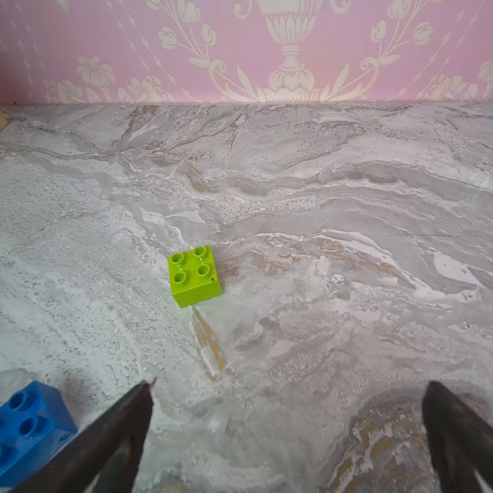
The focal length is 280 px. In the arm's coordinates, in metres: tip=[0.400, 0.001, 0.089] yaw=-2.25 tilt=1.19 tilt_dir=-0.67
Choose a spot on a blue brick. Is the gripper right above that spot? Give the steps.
Blue brick: pixel (18, 437)
Where the gripper would land: (287, 439)
Error right in the image ≈ -0.135 m
Error up in the image ≈ -0.003 m
Image right, in the arm's axes = (cos(yaw), sin(yaw)) = (cos(-2.25), sin(-2.25)) = (-0.628, -0.778)
Image up, in the arm's axes = (-sin(yaw), cos(yaw)) = (0.778, -0.628)
Move = error right × image right + error up × image up = -0.135 × (-0.628, -0.778) + (-0.003) × (0.778, -0.628) = (0.082, 0.107) m
New position = tip + move = (0.400, 0.001) + (0.082, 0.107) = (0.482, 0.108) m
Distance to move = √(0.082² + 0.107²) = 0.135 m
Lined up (within 0.02 m)? 0.135 ≥ 0.02, so no
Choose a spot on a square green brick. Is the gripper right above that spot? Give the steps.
Square green brick: pixel (190, 266)
Where the gripper would land: (287, 439)
Error right in the image ≈ -0.070 m
Error up in the image ≈ 0.094 m
Image right, in the arm's axes = (cos(yaw), sin(yaw)) = (cos(-2.25), sin(-2.25)) = (-0.628, -0.778)
Image up, in the arm's axes = (-sin(yaw), cos(yaw)) = (0.778, -0.628)
Move = error right × image right + error up × image up = -0.070 × (-0.628, -0.778) + 0.094 × (0.778, -0.628) = (0.117, -0.005) m
New position = tip + move = (0.400, 0.001) + (0.117, -0.005) = (0.517, -0.004) m
Distance to move = √(0.117² + (-0.005)²) = 0.117 m
Lined up (within 0.02 m)? 0.117 ≥ 0.02, so no
